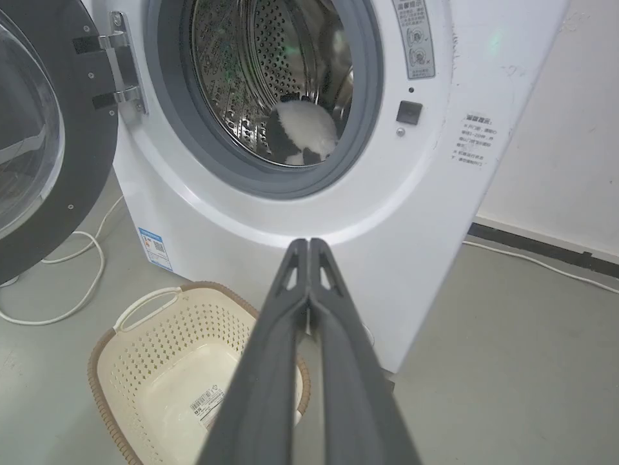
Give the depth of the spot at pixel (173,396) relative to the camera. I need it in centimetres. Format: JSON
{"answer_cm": 55}
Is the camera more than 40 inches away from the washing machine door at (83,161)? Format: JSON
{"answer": false}
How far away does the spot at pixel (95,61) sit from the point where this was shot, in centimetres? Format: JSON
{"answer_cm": 41}
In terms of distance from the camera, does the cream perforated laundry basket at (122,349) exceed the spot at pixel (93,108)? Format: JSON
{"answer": true}
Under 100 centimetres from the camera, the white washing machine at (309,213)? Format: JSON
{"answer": true}
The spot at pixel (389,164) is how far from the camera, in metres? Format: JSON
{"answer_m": 0.37}
